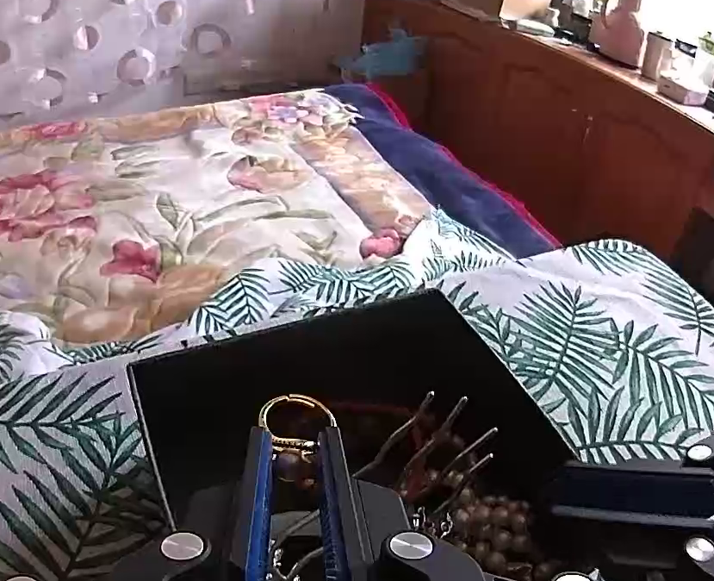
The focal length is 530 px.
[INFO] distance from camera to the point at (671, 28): 1318 mm
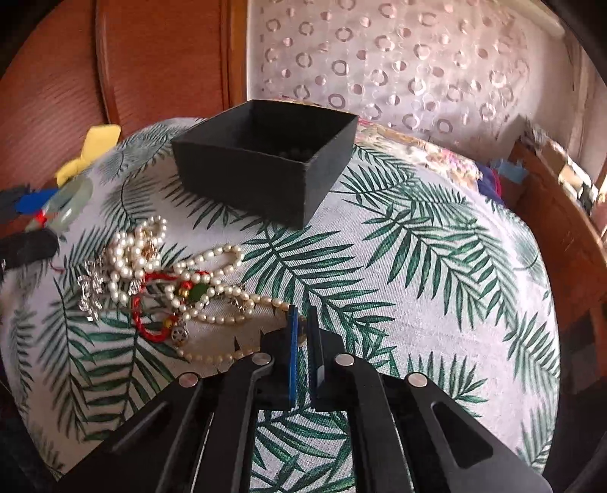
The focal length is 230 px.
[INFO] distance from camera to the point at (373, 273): 152 mm
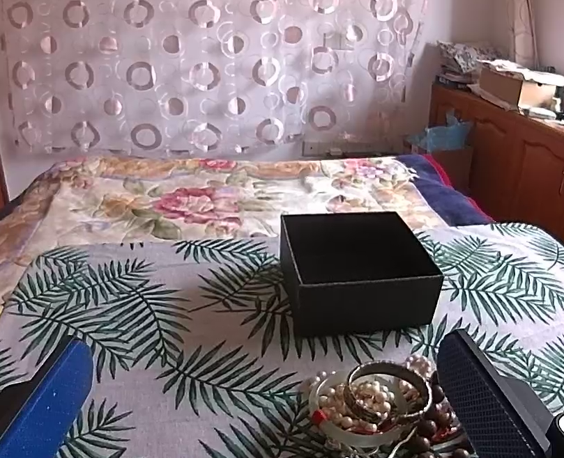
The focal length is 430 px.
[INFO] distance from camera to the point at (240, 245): 496 mm
